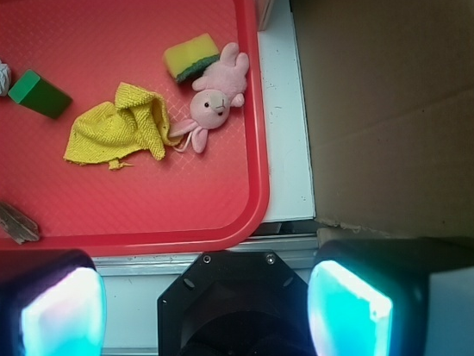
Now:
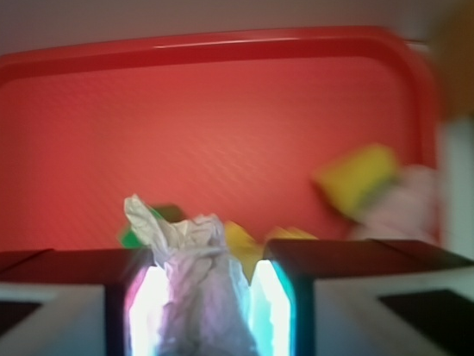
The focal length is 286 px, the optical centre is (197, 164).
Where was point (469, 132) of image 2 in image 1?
[286, 32]
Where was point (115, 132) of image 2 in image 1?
[8, 50]
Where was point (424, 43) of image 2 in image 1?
out of view
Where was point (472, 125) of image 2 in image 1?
[289, 27]
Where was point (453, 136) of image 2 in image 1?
[272, 36]
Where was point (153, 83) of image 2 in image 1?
[38, 10]
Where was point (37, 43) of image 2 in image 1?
out of view
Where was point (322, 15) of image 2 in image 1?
out of view
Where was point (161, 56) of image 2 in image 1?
out of view
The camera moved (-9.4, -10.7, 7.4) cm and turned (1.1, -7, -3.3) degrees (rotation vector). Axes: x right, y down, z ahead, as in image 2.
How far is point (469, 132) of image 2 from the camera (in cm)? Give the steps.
Same point in image 1: (286, 32)
Lens distortion: too large to triangulate
Depth by eye ≈ 22.8 cm
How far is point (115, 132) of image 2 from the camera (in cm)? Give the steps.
Same point in image 1: (8, 50)
Lens distortion: too large to triangulate
Depth by eye ≈ 26.6 cm
